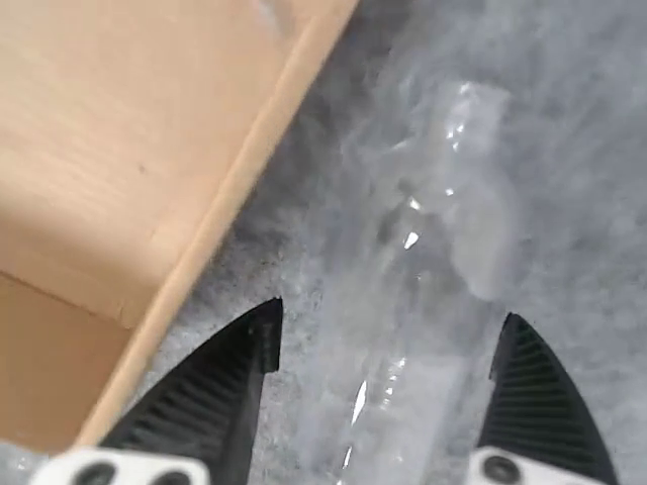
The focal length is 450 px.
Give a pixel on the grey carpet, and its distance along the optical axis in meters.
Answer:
[586, 100], 0.128 meters

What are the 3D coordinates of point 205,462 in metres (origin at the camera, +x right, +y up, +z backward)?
(-0.022, -0.037, -0.078)

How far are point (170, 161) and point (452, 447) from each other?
0.137 meters

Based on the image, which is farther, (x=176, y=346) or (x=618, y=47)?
(x=176, y=346)

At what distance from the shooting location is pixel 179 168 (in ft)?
0.432

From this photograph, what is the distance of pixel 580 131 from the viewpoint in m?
0.131

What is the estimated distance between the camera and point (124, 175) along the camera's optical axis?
0.132 m

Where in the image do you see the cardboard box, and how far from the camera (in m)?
[153,121], 0.128 m

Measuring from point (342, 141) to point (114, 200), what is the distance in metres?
0.069

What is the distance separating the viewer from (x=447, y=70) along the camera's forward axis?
0.411 ft

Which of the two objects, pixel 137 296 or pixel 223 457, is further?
pixel 137 296

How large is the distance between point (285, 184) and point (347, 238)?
0.025 meters

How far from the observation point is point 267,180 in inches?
5.26

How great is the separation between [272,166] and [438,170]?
4.8 centimetres

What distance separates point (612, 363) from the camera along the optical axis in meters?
0.156

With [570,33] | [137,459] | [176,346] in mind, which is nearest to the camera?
[137,459]

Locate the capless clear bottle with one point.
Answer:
(445, 233)

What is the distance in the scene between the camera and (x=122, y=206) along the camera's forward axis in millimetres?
134

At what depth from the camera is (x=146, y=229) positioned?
13.7 cm

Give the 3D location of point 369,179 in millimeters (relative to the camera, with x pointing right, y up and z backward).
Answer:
(11, 19, -134)
